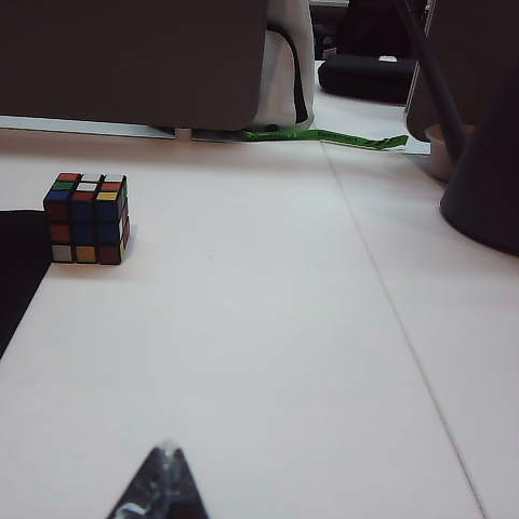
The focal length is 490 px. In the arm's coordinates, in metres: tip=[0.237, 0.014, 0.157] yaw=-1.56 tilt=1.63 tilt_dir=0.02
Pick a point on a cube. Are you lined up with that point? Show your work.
Cube: at (87, 220)
Going straight down, the gripper lands: below the picture
Gap right in the picture ≈ -0.095 m
Gap up in the picture ≈ 0.289 m
Picture right, in the arm's axes = (cos(yaw), sin(yaw)) = (cos(-1.56), sin(-1.56)) = (0.011, -1.000)
Picture up, in the arm's axes = (-sin(yaw), cos(yaw)) = (1.000, 0.011)
Move = gap right · picture right + gap up · picture up = -0.095 · (0.011, -1.000) + 0.289 · (1.000, 0.011) = (0.288, 0.098) m
New position = tip + move = (0.237, 0.014) + (0.288, 0.098) = (0.525, 0.112) m
Distance to move = √(0.288² + 0.098²) = 0.304 m
Lined up (within 0.02 m)? 0.304 ≥ 0.02, so no
